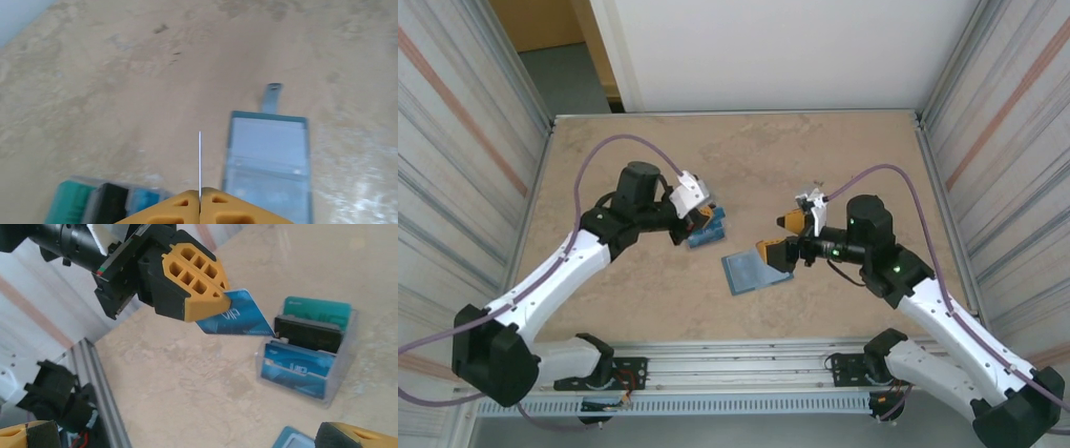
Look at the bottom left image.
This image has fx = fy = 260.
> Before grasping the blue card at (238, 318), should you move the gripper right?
yes
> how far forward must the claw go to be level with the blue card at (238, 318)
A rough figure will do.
about 0.14 m
